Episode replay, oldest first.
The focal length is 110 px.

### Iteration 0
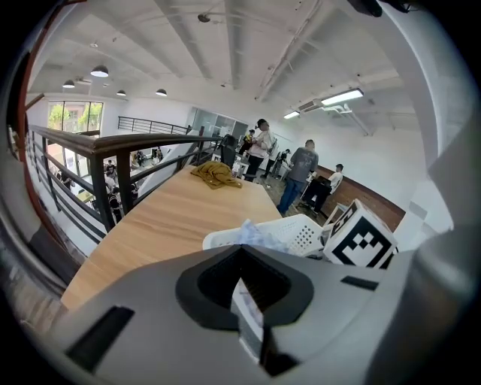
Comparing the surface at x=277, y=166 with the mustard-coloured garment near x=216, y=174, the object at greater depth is the surface at x=277, y=166.

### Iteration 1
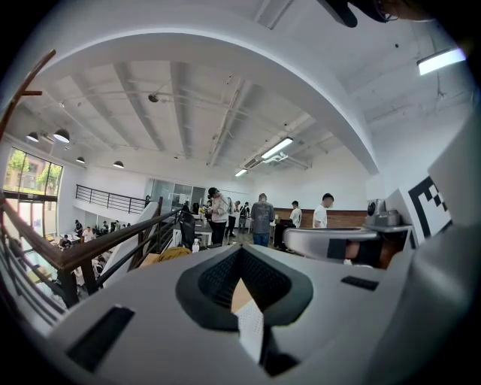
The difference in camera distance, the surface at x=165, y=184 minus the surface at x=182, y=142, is 4.3 feet.
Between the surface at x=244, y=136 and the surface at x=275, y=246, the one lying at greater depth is the surface at x=244, y=136.
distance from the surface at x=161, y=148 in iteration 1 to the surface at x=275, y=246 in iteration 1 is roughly 21.5 feet
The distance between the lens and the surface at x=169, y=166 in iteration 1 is 17.8 feet.
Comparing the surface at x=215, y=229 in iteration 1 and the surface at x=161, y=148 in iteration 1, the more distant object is the surface at x=161, y=148 in iteration 1.
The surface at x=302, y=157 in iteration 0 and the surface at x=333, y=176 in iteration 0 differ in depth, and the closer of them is the surface at x=302, y=157 in iteration 0.
